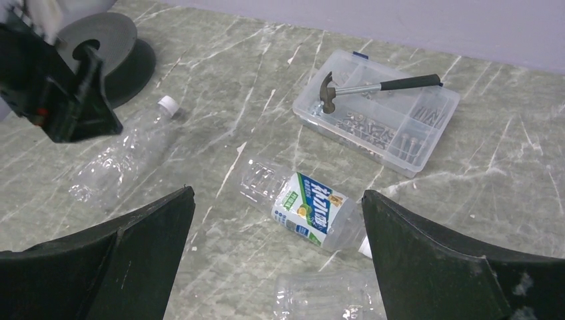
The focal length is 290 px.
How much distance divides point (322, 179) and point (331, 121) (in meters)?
0.083

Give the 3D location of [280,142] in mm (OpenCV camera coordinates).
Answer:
(-12, -26, 456)

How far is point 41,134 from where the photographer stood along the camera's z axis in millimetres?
540

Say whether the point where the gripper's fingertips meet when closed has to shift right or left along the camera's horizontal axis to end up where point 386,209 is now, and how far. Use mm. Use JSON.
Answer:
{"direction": "right", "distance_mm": 44}

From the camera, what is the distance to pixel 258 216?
1.335 feet

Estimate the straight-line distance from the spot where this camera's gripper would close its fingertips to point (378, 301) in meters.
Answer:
0.259

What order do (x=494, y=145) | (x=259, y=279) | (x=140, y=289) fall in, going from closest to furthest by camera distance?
(x=140, y=289) → (x=259, y=279) → (x=494, y=145)

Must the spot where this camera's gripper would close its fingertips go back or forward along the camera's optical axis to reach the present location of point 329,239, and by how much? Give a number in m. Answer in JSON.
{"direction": "forward", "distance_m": 0.174}

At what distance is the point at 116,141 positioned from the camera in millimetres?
504

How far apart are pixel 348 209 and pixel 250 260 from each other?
14.9 cm

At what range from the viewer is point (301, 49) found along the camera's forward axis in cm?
54.1

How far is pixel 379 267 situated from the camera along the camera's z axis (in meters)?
0.122

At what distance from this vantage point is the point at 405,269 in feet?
0.307

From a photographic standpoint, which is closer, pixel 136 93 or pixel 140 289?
pixel 140 289

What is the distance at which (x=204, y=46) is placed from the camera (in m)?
0.584

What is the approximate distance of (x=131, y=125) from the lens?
517mm

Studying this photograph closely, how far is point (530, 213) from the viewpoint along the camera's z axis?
1.171 ft

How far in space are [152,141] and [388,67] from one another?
1.322ft

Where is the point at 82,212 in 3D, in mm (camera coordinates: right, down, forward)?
(-323, 85, 451)

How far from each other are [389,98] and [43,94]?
406 mm

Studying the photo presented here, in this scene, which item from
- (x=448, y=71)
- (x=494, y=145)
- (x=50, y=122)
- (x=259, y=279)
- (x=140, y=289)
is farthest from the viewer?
(x=448, y=71)

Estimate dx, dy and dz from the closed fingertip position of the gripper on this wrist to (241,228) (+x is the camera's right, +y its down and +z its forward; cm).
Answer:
(-5.9, 7.8, 25.3)

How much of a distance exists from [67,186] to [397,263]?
1.821 ft

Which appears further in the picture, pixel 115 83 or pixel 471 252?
pixel 115 83

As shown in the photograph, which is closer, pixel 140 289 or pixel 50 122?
pixel 140 289

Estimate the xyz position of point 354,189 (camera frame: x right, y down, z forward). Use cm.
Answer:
(9.4, 4.2, 40.4)

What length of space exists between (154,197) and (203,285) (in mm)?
157
